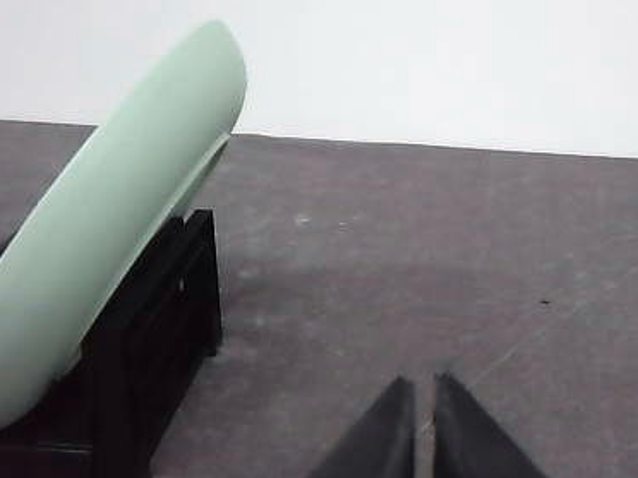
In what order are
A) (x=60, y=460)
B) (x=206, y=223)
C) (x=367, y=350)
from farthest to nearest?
(x=367, y=350) > (x=206, y=223) > (x=60, y=460)

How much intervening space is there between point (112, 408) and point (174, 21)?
495 mm

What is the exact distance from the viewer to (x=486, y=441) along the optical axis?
0.099m

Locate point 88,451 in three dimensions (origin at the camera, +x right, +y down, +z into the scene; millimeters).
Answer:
(-88, 82, 319)

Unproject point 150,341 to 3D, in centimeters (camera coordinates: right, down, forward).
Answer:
(-6.7, 4.2, 32.8)

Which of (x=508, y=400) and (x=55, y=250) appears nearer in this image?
(x=55, y=250)

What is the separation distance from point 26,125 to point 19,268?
0.561m

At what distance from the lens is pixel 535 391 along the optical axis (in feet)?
1.244

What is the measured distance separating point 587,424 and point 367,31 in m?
0.447

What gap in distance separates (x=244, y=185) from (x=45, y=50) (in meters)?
0.263

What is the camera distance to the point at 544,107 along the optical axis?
69.9 centimetres

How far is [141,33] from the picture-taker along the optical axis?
733 millimetres

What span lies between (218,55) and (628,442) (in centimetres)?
24.5

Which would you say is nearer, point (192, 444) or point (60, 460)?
point (60, 460)

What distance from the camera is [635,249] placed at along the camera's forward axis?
1.714ft

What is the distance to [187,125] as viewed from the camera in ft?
0.898

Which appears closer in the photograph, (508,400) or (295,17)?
(508,400)

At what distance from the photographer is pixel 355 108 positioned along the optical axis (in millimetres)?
729

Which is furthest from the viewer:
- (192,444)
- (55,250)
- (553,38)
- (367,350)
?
(553,38)

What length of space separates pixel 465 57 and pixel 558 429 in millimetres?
425

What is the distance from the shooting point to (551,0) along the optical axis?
66.0cm

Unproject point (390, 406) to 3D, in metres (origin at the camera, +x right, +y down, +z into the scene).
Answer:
(0.010, 0.024, 0.113)

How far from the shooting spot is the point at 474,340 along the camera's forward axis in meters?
0.423
